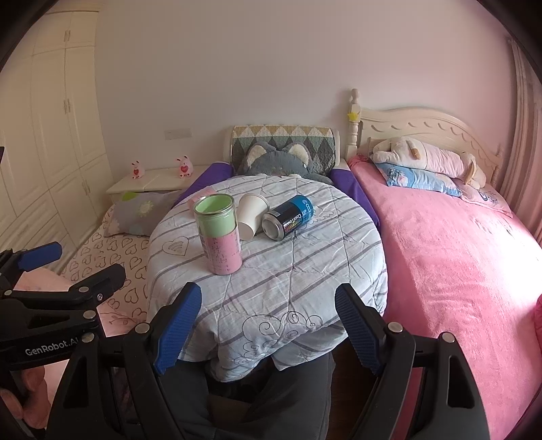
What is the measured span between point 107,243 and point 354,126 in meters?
1.83

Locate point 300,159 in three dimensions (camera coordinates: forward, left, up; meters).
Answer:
(1.139, -0.193, 0.416)

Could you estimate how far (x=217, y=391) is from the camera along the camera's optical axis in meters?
0.49

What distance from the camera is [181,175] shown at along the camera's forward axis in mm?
1382

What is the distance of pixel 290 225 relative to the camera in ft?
1.39

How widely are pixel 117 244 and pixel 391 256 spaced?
147.7cm

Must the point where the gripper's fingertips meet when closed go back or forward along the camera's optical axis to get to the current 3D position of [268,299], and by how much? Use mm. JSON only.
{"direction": "forward", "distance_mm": 191}

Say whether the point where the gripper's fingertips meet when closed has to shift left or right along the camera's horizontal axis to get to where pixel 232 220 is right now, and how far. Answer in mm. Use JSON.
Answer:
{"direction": "left", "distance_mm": 55}

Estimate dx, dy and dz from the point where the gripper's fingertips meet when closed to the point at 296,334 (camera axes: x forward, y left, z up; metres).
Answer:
(0.170, -0.046, -0.124)

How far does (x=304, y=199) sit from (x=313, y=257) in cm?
13.7

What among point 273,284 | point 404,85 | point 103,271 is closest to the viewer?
point 103,271

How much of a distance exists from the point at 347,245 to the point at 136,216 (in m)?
1.24

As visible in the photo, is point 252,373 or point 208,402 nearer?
point 208,402

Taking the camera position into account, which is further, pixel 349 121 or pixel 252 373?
pixel 349 121

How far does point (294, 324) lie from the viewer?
0.29 metres

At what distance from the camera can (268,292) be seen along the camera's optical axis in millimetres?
330

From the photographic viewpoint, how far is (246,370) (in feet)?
1.18

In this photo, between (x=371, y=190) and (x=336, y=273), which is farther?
(x=371, y=190)

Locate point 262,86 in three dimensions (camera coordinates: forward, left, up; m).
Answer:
(1.159, 0.033, 0.985)

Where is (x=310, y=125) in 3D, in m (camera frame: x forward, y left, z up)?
(1.280, -0.298, 0.731)

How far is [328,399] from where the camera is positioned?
326 millimetres

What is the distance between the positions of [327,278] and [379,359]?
295 mm

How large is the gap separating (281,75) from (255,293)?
1373mm

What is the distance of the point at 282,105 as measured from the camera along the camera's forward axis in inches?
48.27

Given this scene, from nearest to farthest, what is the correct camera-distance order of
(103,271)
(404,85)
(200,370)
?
(103,271) < (200,370) < (404,85)

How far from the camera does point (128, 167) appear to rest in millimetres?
1635

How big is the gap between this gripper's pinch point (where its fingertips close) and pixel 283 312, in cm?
19.5
